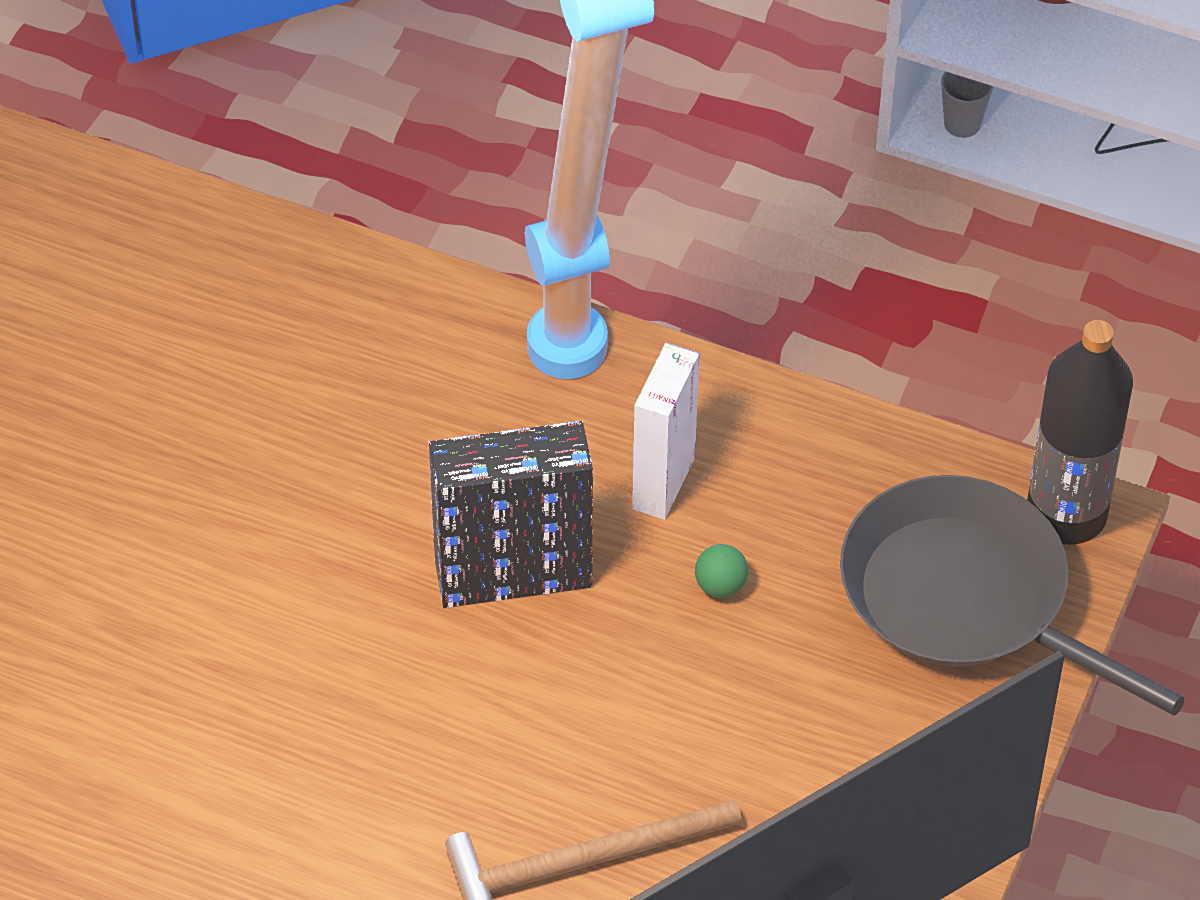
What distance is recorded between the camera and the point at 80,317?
4.26 metres

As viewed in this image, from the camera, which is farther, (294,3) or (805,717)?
(294,3)

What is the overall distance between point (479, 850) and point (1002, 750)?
1.925 ft

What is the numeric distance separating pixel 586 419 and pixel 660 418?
234 mm

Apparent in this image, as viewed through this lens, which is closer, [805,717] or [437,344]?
[805,717]

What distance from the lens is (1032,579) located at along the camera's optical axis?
13.281ft

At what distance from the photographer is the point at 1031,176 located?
5177 mm

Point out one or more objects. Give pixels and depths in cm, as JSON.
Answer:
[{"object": "box", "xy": [512, 513], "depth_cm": 391.0}, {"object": "bottle", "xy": [1081, 435], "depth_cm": 392.6}]

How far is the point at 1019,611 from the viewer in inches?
158.40

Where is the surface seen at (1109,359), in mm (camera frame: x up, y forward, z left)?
(92, 3874, -517)

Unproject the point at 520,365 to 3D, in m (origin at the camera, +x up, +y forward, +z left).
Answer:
(0.093, 4.221, 0.088)

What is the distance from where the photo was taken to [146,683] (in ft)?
13.02

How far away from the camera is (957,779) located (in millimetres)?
3552

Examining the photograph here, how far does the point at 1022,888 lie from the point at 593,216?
3.489 feet

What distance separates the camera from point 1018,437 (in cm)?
493.3

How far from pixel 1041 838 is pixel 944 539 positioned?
639 mm

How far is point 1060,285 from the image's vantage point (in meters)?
5.08
